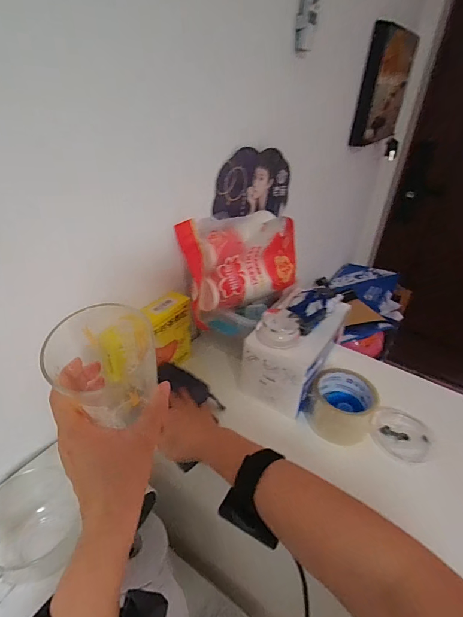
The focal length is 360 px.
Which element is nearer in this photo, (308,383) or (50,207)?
(308,383)

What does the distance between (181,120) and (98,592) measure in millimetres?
897

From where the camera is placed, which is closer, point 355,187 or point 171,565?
point 171,565

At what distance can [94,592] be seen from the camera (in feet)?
0.788

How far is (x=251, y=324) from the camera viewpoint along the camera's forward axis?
563 mm

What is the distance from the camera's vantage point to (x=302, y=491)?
316 mm

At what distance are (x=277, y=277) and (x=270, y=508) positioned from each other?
0.385 metres

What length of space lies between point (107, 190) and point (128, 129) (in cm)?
15.0

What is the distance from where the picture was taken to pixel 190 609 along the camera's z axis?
55.4 cm

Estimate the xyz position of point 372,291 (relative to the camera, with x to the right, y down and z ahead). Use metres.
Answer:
(0.529, -0.064, 1.347)

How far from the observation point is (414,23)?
1362 mm

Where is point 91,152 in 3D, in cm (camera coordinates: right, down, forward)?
(-32.6, -36.5, 82.6)

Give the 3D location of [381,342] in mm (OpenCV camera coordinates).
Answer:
(462, 104, 1104)

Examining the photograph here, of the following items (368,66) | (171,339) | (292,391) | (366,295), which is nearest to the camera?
(292,391)

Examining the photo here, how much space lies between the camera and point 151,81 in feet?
2.648

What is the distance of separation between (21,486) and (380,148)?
1596mm

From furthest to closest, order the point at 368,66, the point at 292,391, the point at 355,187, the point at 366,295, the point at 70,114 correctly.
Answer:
1. the point at 355,187
2. the point at 366,295
3. the point at 368,66
4. the point at 70,114
5. the point at 292,391

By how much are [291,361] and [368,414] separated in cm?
13.1

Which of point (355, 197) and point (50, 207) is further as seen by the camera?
point (355, 197)

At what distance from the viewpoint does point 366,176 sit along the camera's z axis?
5.074 feet

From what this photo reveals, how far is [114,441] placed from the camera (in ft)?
0.881

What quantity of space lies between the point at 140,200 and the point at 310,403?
2.153 feet

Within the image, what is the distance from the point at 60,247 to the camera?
2.688 feet
